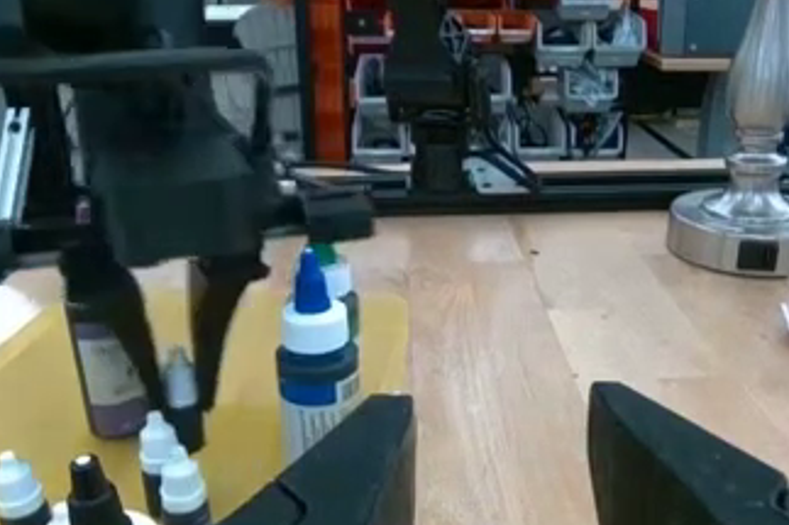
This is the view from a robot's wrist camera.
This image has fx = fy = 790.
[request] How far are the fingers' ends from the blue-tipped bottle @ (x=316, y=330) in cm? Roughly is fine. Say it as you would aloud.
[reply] eighteen centimetres
